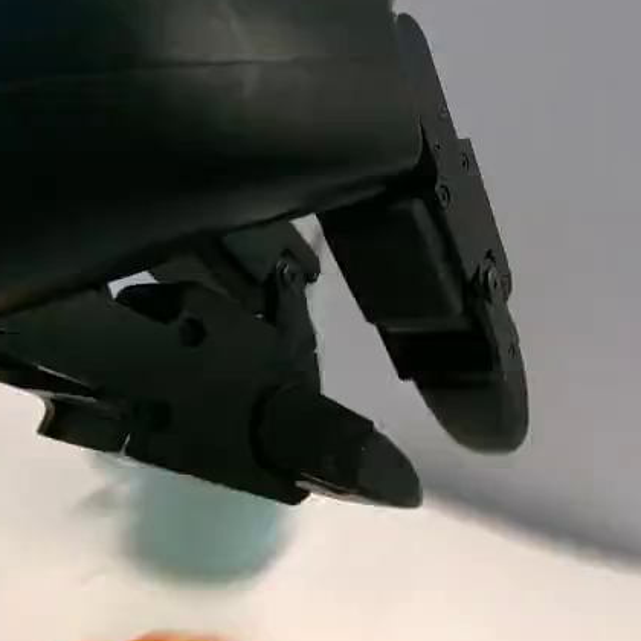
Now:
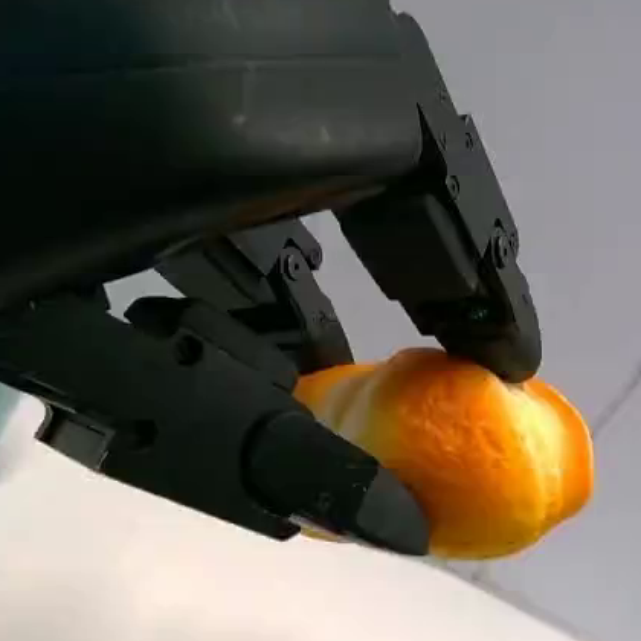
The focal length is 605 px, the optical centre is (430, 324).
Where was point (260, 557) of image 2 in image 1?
[499, 590]
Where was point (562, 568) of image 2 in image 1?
out of view
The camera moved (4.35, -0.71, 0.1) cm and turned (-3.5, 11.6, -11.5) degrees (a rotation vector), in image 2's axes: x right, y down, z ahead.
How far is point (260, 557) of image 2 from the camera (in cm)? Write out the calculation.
Same point in image 1: (499, 590)
Lens distortion: small
Without the rotation = (499, 590) rotated by (3.5, -11.6, 11.5) degrees = (327, 545)
Disparity in x = 327 − 260 = 67 px
Pixels from centre = 327 − 430 = -103 px
Depth = (focal length × move right − pixels from centre × move ahead) ÷ disparity = (605 × 4.35 − (-103) × 0.1) ÷ 67 = (2631.75 − (-10.3)) ÷ 67 = 2642.05 ÷ 67 = 39.4 cm
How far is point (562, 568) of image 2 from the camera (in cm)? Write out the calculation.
Same point in image 1: out of view, so can't triangulate
Depth by eye ≈ 50.4 cm
